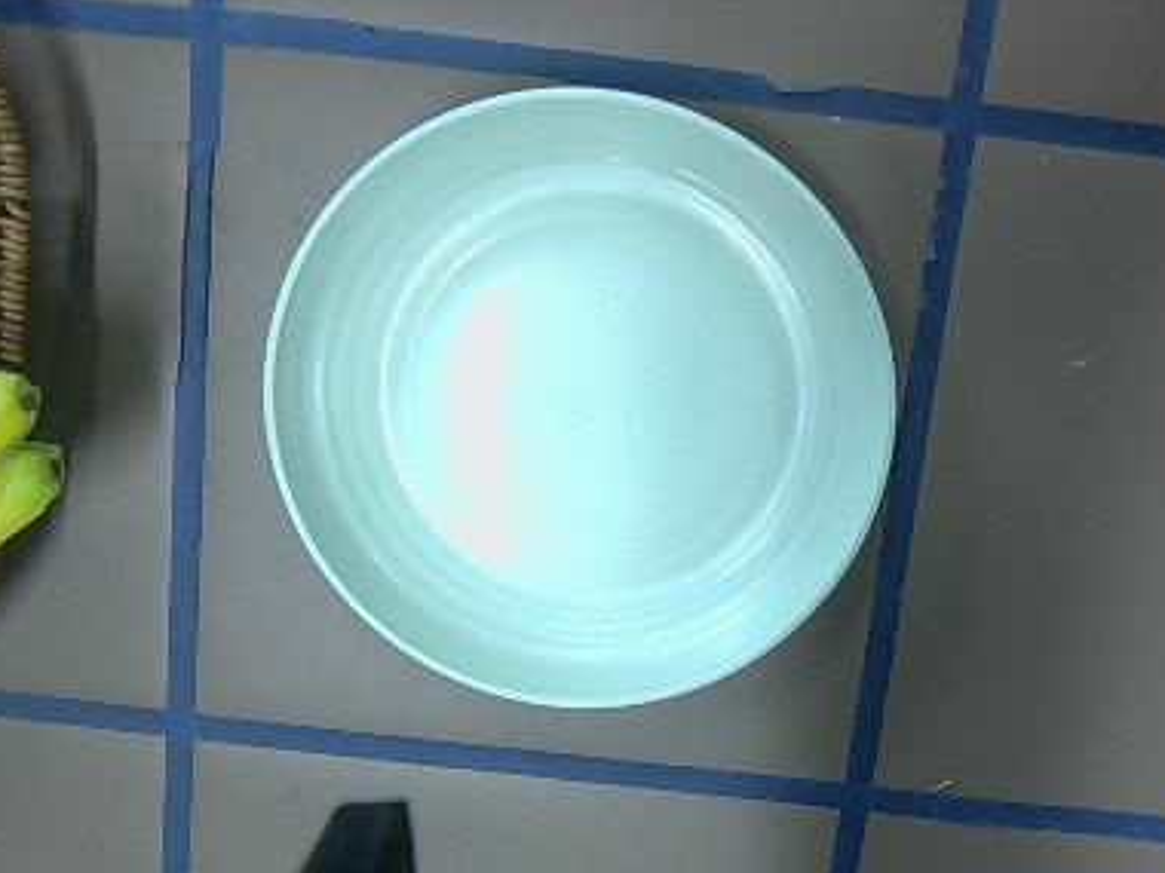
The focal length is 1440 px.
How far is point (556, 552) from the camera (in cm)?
47.6
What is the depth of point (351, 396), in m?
0.456
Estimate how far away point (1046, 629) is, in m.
0.493
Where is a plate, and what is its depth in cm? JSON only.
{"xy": [577, 390], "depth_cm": 46.3}
